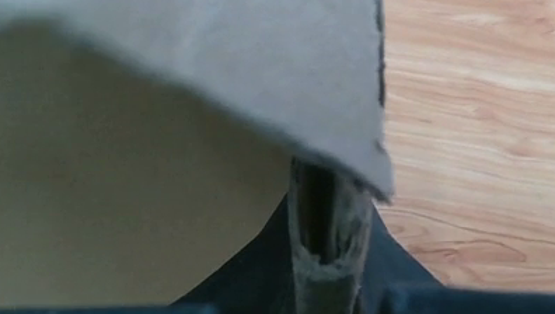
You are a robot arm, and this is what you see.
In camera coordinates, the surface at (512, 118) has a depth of 29.2cm.
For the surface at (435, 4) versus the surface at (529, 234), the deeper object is the surface at (435, 4).
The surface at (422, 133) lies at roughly 28.3cm from the camera.
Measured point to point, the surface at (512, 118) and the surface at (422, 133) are 4.9cm apart.
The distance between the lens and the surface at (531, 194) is 27.0cm.
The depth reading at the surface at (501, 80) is 30.3cm.
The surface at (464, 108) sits 29.3cm from the camera.
